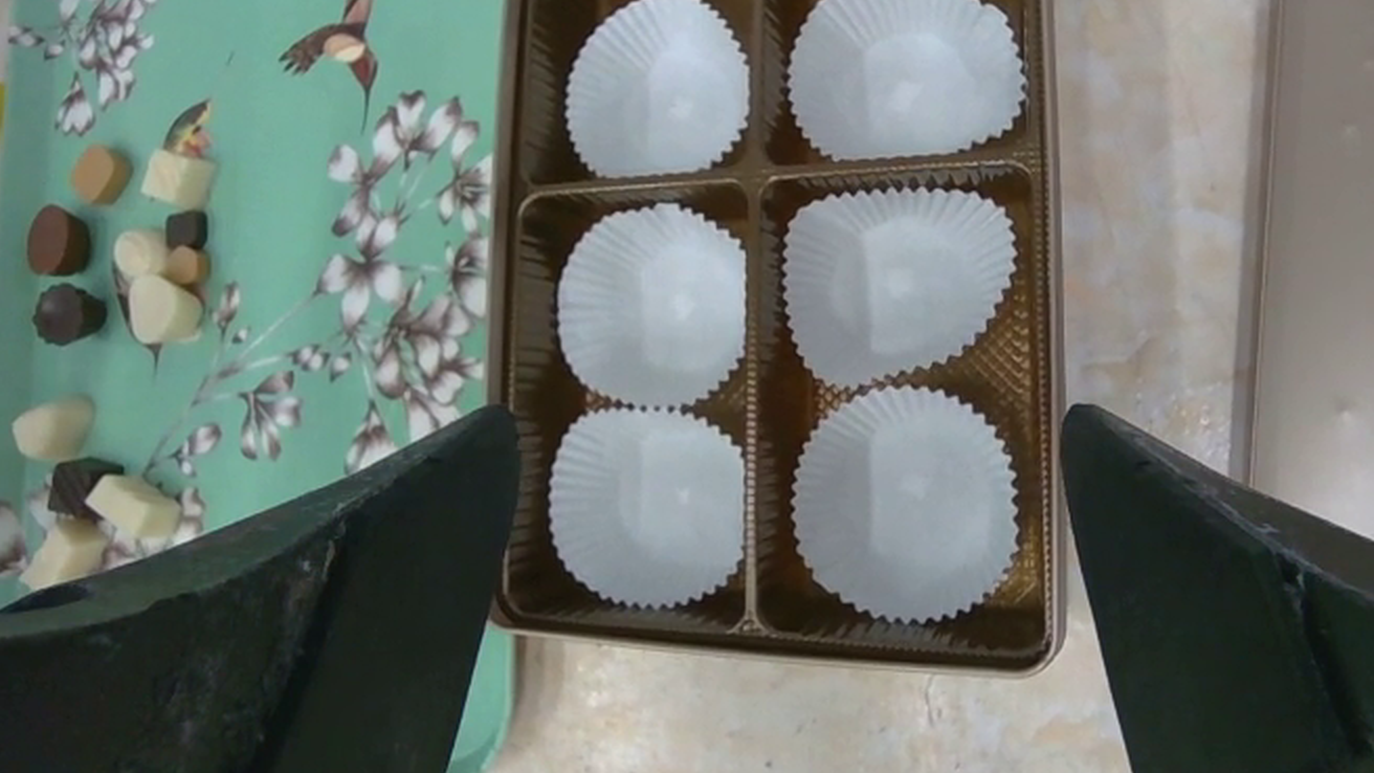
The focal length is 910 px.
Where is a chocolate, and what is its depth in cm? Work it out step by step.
Pixel: (57, 250)
Endpoints: (58, 208), (58, 275)
Span in the image = 275 − 208 = 67 px
Actual span ≈ 3.4 cm
Distance from the camera = focal length × actual span / span in the image = 910 × 3.4 / 67 = 46.2 cm
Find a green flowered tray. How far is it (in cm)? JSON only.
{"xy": [260, 13], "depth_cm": 44.8}
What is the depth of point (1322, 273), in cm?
30.6
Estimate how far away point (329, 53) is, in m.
0.43
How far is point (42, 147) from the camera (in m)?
0.48
